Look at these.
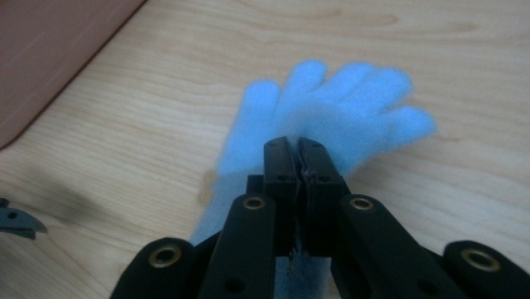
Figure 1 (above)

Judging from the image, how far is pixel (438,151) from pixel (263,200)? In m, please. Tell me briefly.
Pixel (438,151) and pixel (263,200) sit about 0.119 m from each other.

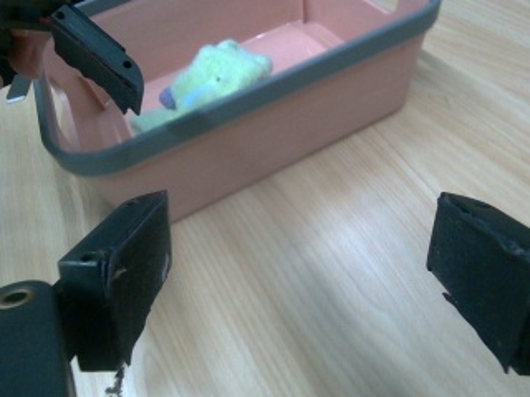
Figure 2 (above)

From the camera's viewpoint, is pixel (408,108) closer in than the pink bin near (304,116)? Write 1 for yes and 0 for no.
0

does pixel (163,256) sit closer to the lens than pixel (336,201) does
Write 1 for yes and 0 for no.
1

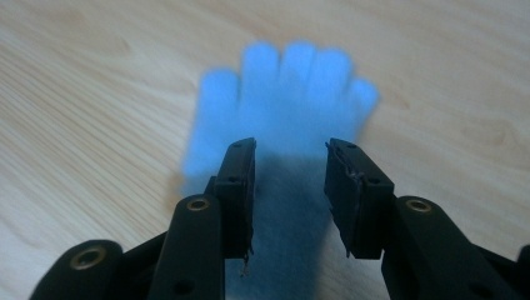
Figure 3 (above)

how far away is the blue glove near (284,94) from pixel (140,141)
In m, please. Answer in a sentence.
The Euclidean distance from pixel (140,141) to the blue glove near (284,94) measures 0.072 m.

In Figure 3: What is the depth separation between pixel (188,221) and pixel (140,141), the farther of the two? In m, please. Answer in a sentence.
From the camera, pixel (140,141) is more distant than pixel (188,221) by 0.065 m.

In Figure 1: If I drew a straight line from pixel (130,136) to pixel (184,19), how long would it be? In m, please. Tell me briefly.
The estimated distance from pixel (184,19) to pixel (130,136) is 0.123 m.

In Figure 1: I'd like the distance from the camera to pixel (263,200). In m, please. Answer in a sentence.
Relative to the camera, pixel (263,200) sits at a depth of 0.076 m.

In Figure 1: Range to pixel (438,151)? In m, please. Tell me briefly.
The distance between the lens and pixel (438,151) is 0.147 m.

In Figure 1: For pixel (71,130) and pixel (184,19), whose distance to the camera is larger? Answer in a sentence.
Out of pixel (71,130) and pixel (184,19), the one further from the camera is pixel (184,19).

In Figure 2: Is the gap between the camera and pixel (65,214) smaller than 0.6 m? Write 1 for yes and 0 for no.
1

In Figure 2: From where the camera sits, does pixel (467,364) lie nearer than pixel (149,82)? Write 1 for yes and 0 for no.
1

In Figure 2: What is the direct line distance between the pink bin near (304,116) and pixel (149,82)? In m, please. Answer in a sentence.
As the crow flies, the pink bin near (304,116) to pixel (149,82) is 0.196 m.

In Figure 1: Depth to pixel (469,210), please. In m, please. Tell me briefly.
The scene depth at pixel (469,210) is 0.130 m.

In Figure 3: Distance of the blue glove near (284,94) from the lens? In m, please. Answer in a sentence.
The blue glove near (284,94) lies at roughly 0.131 m from the camera.

